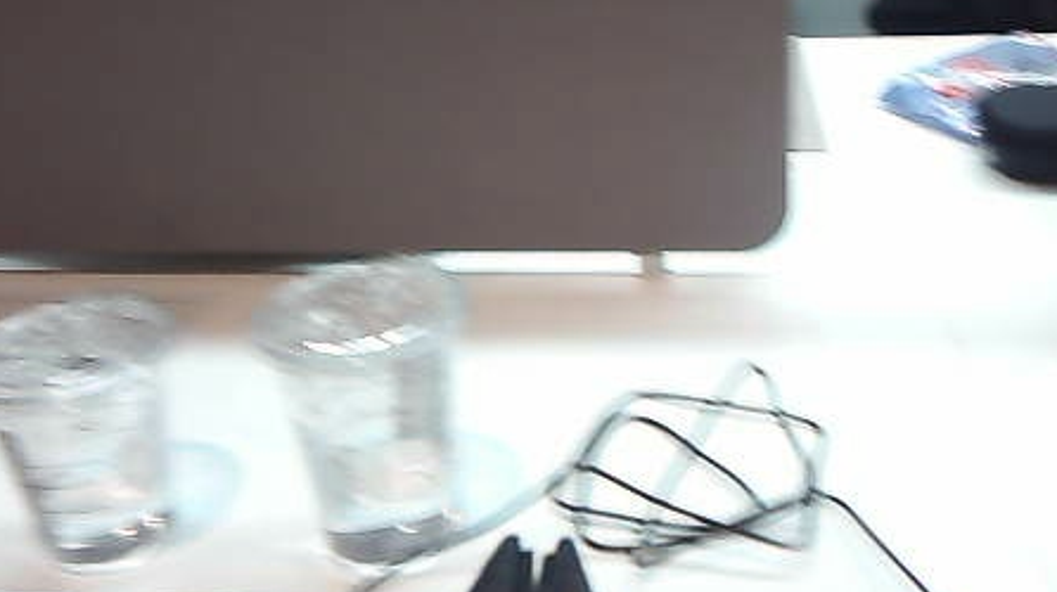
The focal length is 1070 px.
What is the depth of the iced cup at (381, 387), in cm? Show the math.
Real span ≈ 14.0 cm
Opposite edges: (336, 267), (438, 540)
Span in the image = √((438 − 336)² + (540 − 267)²) = 291 px
Depth = focal length × real span ÷ span in the image = 1070 × 14.0 ÷ 291 = 51.5 cm
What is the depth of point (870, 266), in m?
0.794
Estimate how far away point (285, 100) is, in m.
0.757
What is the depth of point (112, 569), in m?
0.514
